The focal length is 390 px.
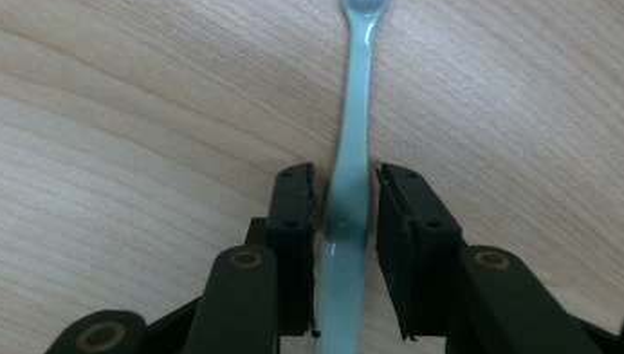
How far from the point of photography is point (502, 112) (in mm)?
107

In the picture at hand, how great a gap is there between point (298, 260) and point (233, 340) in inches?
0.89

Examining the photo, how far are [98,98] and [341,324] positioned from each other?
89mm

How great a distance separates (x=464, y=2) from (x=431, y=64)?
0.017 metres

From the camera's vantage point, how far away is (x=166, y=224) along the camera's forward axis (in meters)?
0.115

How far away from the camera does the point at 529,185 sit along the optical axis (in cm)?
11.2

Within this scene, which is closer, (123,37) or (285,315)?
(285,315)

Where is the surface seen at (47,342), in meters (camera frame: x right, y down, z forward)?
(-0.084, 0.053, 0.125)

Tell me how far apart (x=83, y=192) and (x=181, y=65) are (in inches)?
1.85

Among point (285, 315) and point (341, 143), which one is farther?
point (341, 143)

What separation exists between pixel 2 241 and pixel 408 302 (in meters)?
0.119

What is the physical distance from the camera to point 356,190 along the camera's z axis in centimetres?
9.0

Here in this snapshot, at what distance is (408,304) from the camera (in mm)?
76

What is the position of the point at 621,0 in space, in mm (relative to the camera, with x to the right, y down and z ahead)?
(80, -45, 99)

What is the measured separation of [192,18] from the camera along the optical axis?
0.102 meters

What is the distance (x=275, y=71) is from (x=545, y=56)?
7.2 centimetres

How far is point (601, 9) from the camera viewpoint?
3.93 inches

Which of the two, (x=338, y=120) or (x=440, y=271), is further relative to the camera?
(x=338, y=120)

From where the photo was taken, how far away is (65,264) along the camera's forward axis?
11.9 centimetres

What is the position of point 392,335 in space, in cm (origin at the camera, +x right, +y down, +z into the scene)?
(2.5, 5.0, 12.4)

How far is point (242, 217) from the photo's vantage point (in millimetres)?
115
